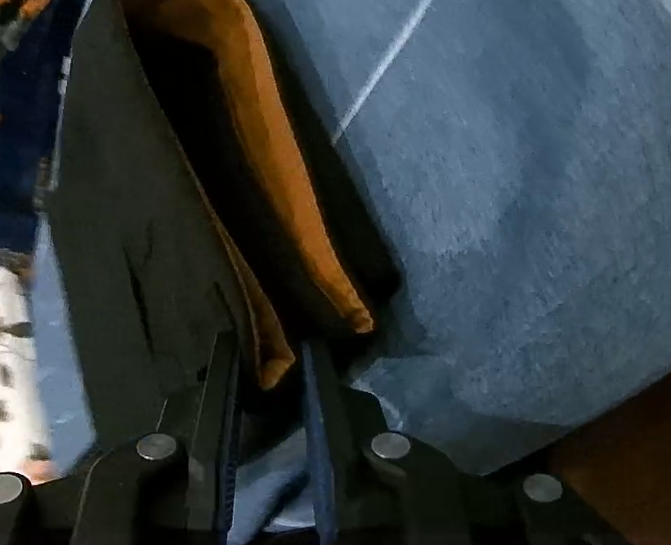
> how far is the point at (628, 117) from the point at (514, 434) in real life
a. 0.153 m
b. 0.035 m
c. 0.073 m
c
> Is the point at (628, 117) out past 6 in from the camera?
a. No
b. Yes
a
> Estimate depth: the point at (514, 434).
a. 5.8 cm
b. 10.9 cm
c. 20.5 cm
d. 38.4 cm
b
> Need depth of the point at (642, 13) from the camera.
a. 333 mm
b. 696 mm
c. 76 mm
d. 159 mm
c
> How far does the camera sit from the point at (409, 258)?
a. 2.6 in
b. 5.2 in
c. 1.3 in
b
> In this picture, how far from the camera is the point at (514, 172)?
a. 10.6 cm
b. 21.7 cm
a
